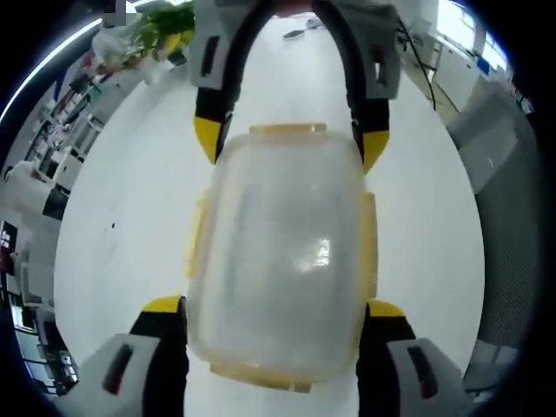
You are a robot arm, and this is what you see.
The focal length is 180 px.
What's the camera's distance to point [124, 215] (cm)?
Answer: about 23.7 centimeters
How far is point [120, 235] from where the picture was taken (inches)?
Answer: about 8.9 inches
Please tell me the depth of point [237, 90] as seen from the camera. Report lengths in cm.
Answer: about 9.2 centimeters
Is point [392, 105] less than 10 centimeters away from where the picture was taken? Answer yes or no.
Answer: no
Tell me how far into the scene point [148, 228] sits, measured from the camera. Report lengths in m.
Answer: about 0.215 meters
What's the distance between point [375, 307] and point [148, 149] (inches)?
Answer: about 16.1 inches
